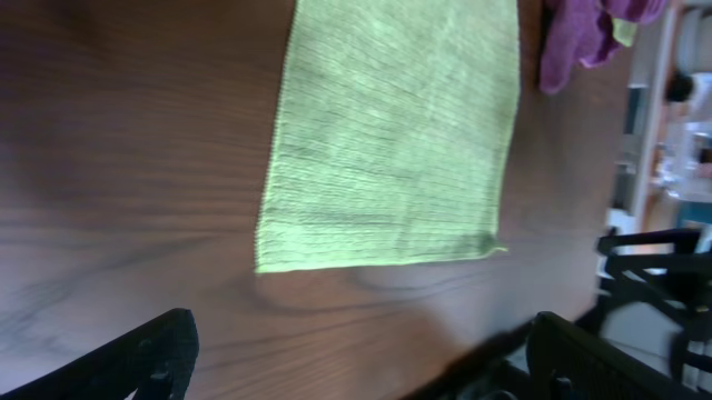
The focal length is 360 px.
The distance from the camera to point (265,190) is 0.24 m.
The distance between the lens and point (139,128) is 0.19 m.
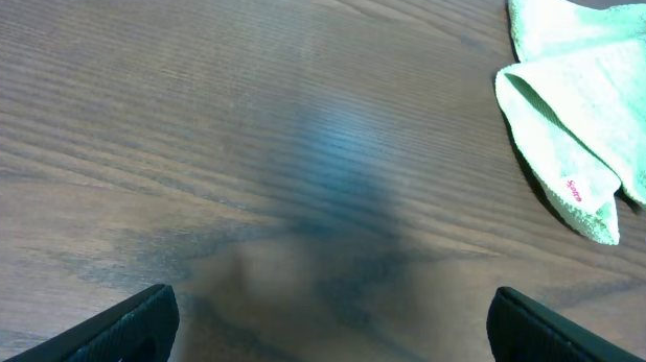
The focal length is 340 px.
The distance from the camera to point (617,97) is 0.29 m.
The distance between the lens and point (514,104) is 0.26 m.
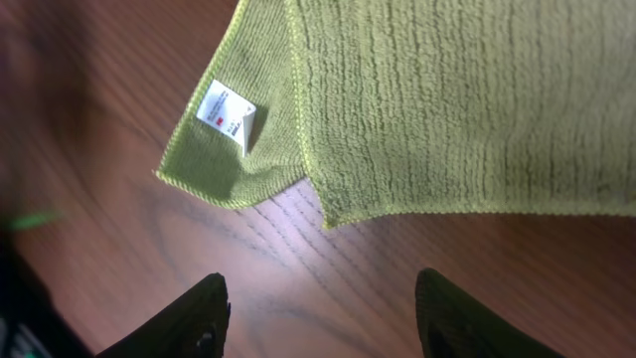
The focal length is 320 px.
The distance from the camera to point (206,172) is 0.16 m.
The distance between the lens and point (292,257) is 0.18 m.
